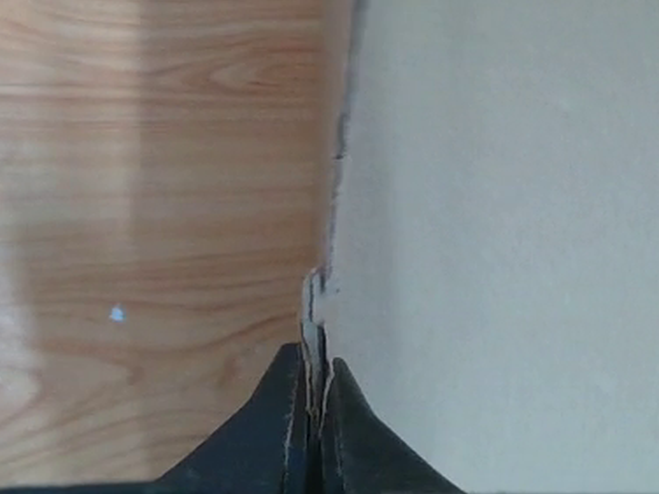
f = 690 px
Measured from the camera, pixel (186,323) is 146 mm away.
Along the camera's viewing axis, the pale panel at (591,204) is 172 mm out.
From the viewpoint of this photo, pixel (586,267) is 174 mm away.
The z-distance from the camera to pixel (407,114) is 154 mm.
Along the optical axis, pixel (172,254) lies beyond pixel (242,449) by 55 mm.
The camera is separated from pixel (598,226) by 173 mm.
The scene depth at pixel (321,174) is 151 mm.
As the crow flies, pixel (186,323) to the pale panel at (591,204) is 103 mm.
